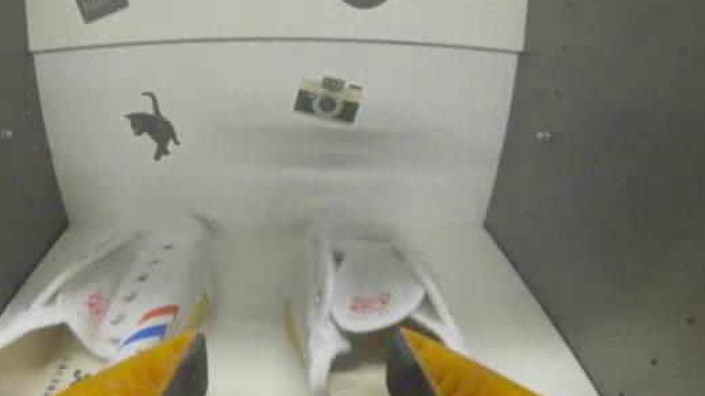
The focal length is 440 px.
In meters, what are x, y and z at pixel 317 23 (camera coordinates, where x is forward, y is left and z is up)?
(0.246, 0.019, 0.122)

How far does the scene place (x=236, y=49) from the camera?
0.246 meters

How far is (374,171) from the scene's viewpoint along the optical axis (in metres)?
0.304

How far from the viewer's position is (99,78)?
239 millimetres

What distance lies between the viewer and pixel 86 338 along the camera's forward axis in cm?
14.8

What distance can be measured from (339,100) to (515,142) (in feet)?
0.427

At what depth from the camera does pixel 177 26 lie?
23.1 centimetres

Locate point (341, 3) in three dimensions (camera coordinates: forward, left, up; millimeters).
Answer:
(241, 3, 136)

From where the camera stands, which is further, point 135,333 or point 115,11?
point 115,11

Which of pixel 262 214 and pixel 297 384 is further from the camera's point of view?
pixel 262 214

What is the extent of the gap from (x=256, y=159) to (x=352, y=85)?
0.280ft

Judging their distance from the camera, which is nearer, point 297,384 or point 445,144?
point 297,384

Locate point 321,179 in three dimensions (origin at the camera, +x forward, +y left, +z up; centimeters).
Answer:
(30.1, 2.1, 1.4)

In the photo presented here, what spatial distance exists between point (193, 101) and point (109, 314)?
162 millimetres

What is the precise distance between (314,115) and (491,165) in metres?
0.140

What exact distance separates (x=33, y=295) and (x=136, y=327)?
4.60 inches

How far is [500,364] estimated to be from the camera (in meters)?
0.217

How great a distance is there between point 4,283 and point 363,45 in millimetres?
286

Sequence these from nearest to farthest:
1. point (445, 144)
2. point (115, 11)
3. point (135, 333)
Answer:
point (135, 333) → point (115, 11) → point (445, 144)

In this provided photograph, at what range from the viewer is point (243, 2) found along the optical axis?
0.758ft

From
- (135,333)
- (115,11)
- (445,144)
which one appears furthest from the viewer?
(445,144)

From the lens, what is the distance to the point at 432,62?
0.886 ft

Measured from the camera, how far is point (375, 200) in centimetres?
31.5
